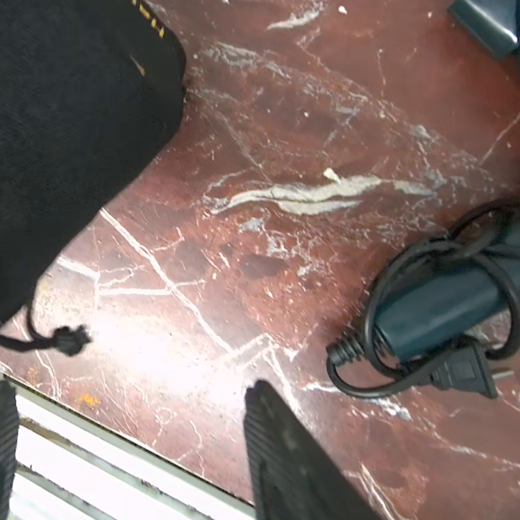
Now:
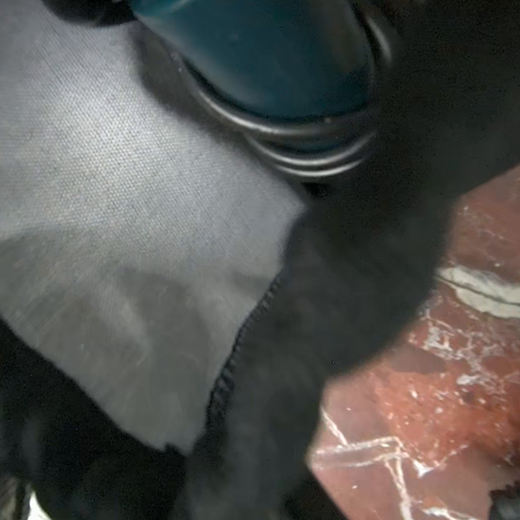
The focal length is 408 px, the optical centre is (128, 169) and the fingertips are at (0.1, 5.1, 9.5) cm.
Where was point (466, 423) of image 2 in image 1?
[312, 305]
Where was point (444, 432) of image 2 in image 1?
[299, 318]
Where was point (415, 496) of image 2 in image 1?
[292, 379]
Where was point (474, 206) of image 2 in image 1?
[274, 137]
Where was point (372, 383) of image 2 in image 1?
[239, 295]
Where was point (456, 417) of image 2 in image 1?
[304, 303]
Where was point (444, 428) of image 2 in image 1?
[298, 314]
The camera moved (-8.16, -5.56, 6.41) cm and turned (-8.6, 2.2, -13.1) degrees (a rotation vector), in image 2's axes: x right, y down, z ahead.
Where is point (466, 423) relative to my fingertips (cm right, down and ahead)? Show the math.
Match in image 1: (312, 305)
Lens distortion: small
Corrected for the turn = (312, 305) rotated by (8.6, -2.2, 13.1) degrees = (259, 272)
Disparity in x = 259 - 466 = -207 px
Pixels from centre = 259 - 128 = 131 px
Depth = (focal length * move right - pixels from centre * move ahead) / disparity = (408 * (-8.16) - 131 * 6.41) / (-207) = (-3329.28 - 839.71) / (-207) = -4168.99 / (-207) = 20.1 cm
Right of the camera: about 16.8 cm
Down from the camera: about 11.7 cm
Offset = (right, down, depth) - fingertips = (16.8, 11.7, 20.1) - (0.1, 5.1, 9.5) = (16.7, 6.6, 10.6) cm
If I closed now, would that point be between the fingertips? no
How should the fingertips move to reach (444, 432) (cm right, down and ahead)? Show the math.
Match in image 1: (299, 318)
Lens distortion: small
Corrected for the turn = (299, 318) rotated by (8.6, -2.2, 13.1) degrees = (244, 281)
Disparity in x = 244 - 444 = -200 px
Pixels from centre = 244 - 128 = 116 px
Depth = (focal length * move right - pixels from centre * move ahead) / disparity = (408 * (-8.16) - 116 * 6.41) / (-200) = (-3329.28 - 743.56) / (-200) = -4072.84 / (-200) = 20.4 cm
Right of the camera: about 15.9 cm
Down from the camera: about 12.3 cm
Offset = (right, down, depth) - fingertips = (15.9, 12.3, 20.4) - (0.1, 5.1, 9.5) = (15.8, 7.2, 10.9) cm
If I closed now, would that point be between the fingertips? no
